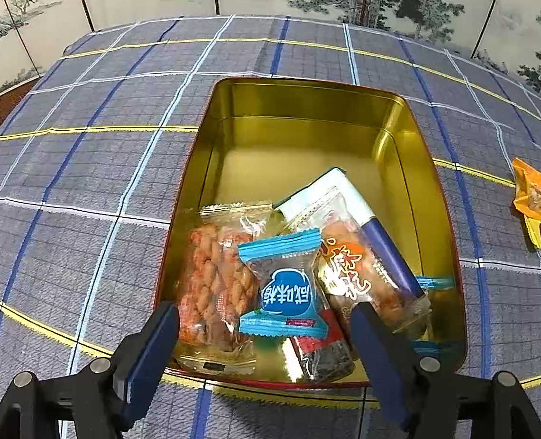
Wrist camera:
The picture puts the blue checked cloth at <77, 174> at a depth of ten inches.
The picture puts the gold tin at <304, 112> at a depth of eleven inches.
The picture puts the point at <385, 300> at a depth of six inches.
